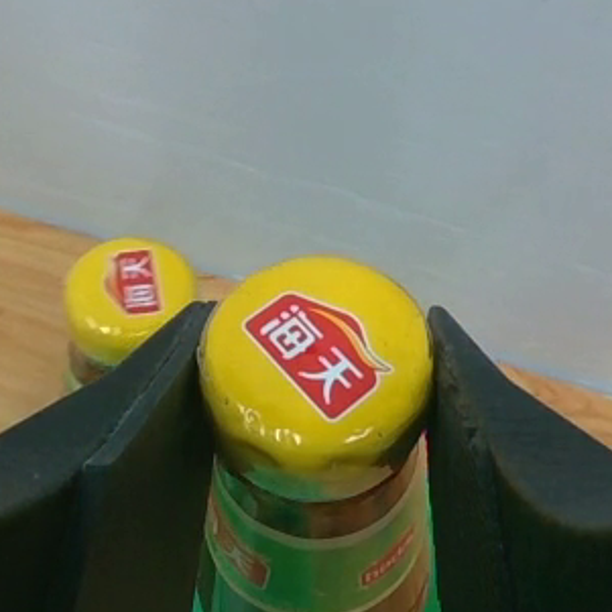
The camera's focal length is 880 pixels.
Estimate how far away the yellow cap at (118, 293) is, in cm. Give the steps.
Physical span ≈ 3.2 cm
Edges: (71, 333), (172, 248)
Span in pixels = √((172 − 71)² + (333 − 248)²) = 132 px
Depth = focal length × physical span / span in pixels = 880 × 3.2 / 132 = 21.3 cm
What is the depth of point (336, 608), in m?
0.140
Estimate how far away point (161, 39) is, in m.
0.352
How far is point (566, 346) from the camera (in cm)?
44.1
